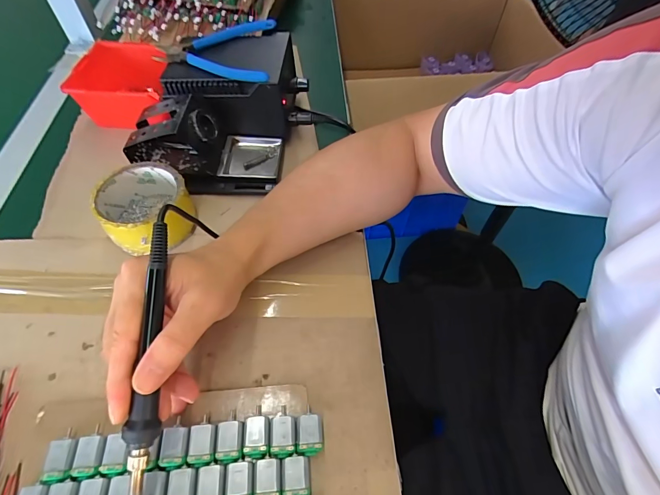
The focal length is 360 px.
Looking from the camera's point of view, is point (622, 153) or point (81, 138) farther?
point (81, 138)

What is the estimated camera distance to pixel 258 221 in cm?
31.5

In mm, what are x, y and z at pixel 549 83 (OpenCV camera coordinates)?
(153, -114, 254)

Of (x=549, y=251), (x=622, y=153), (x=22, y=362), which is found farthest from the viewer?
(x=549, y=251)

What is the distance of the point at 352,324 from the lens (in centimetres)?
33.5

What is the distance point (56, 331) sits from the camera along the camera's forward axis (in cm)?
32.1

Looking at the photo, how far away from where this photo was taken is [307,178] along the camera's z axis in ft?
1.14

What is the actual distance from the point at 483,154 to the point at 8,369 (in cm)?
44.3

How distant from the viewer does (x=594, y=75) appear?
0.23 metres

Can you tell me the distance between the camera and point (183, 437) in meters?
0.27

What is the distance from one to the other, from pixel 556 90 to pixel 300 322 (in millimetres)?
267

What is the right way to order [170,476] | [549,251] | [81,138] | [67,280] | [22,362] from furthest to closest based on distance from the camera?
[549,251] > [81,138] > [67,280] > [22,362] > [170,476]

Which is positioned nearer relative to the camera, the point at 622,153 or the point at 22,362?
the point at 622,153

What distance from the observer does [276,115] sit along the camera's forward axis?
44.1 centimetres

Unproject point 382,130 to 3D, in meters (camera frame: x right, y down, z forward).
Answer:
(0.055, -0.124, 0.384)

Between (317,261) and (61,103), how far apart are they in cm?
41.0

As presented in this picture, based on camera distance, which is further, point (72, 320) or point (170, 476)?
point (72, 320)

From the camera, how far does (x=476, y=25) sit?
1.18 m

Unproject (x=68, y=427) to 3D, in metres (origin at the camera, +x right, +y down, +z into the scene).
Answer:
(-0.197, 0.136, 0.273)

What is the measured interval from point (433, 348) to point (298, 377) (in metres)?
0.26

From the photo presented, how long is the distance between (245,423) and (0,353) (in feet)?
0.73

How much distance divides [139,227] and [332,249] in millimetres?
185

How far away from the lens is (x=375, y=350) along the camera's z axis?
1.055 ft
